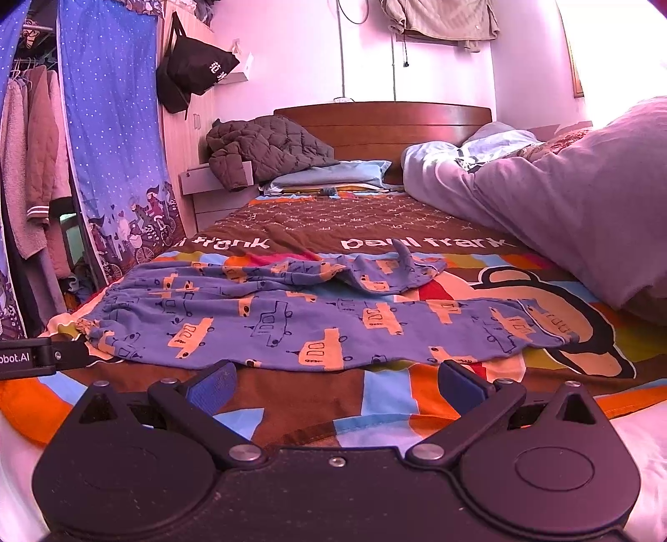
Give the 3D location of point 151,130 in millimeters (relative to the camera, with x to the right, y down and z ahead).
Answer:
(-831, -700, 1077)

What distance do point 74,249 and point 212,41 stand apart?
173.3 centimetres

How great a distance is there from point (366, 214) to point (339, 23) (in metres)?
1.69

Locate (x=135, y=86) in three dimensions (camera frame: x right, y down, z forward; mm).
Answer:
(-879, -874, 929)

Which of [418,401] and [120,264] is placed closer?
[418,401]

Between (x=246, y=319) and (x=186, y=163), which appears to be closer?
(x=246, y=319)

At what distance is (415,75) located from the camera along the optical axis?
1735 millimetres

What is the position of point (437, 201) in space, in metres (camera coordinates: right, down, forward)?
(0.357, -0.309, 1.048)

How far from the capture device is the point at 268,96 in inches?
72.53

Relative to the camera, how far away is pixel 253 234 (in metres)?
0.81

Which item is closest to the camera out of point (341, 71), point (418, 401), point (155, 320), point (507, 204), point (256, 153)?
point (418, 401)

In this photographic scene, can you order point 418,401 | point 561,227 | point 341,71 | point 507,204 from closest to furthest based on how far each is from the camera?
1. point 418,401
2. point 561,227
3. point 507,204
4. point 341,71

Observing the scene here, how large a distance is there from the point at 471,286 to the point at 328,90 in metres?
1.91

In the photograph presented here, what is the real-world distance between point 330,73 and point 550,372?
7.157ft

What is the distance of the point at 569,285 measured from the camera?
1.450 ft

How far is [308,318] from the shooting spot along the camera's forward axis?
15.20 inches

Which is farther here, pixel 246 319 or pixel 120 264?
pixel 120 264

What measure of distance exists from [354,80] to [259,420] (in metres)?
2.18

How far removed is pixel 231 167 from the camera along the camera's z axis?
143.5 cm

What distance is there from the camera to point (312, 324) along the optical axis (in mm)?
373

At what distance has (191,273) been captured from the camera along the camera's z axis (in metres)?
0.54

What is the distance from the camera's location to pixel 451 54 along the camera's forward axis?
5.345ft

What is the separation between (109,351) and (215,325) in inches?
5.78
